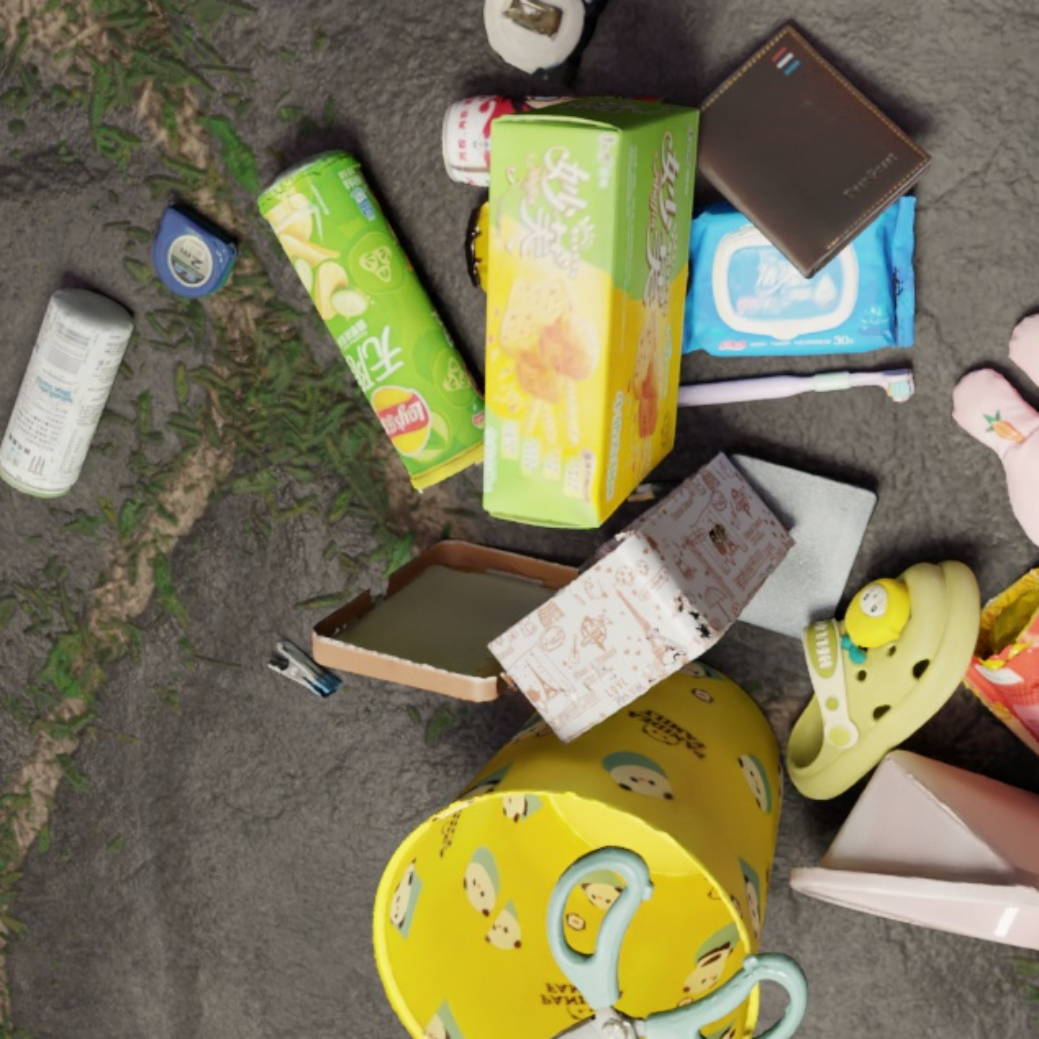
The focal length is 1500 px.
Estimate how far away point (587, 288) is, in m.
0.791
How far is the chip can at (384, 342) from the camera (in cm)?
97.8
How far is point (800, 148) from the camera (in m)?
0.853
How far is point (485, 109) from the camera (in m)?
0.887
